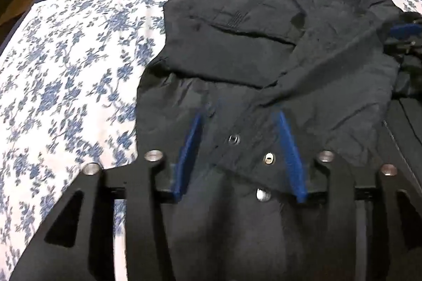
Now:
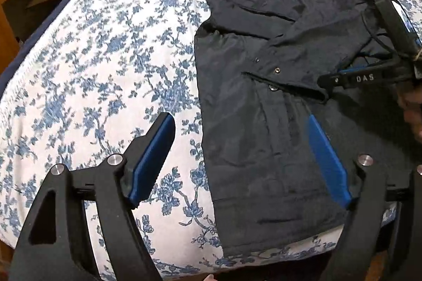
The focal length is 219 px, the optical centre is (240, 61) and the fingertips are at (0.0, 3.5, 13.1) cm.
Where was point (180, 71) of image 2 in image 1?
[120, 155]
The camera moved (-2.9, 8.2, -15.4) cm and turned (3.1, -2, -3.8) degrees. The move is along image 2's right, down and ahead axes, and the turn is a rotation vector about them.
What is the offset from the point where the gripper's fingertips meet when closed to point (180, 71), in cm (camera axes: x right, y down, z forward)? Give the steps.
In image 1: (120, 155)
Lens distortion: too large to triangulate
Estimated depth ≈ 33.7 cm
Right of the camera ≈ -9.5 cm
Down from the camera ≈ 1.6 cm
From the fingertips = (right, down, depth) - fingertips = (-9.5, 1.6, 33.7) - (0.0, 3.5, 13.1) = (-9.5, -1.9, 20.6) cm
Between the fingers? no
